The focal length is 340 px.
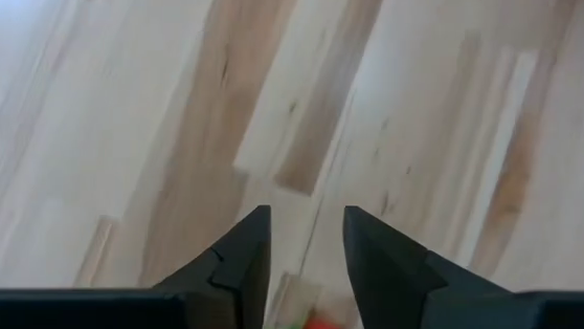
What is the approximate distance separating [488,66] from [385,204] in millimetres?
84

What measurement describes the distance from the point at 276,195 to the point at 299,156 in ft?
0.07

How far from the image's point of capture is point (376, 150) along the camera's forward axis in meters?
0.16

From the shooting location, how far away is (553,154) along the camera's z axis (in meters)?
0.16

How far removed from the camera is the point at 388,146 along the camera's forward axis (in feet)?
0.54

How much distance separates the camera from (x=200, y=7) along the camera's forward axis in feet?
0.55

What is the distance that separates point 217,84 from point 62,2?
9.1cm

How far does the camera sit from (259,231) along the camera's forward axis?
8.4cm

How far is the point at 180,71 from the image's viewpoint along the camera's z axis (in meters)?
0.17

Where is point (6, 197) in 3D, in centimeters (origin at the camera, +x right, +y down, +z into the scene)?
(-14.1, 1.6, 16.2)

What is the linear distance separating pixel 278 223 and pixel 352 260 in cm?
7.0

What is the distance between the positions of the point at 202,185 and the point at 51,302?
13.1cm

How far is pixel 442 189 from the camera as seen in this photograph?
6.38 inches

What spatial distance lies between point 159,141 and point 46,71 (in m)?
0.07

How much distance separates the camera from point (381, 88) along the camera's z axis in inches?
6.49

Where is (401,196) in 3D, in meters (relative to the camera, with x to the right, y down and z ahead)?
(0.052, 0.015, 0.162)

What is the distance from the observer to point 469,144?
0.16 metres

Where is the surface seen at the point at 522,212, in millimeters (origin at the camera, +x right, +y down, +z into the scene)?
(109, 22, 161)
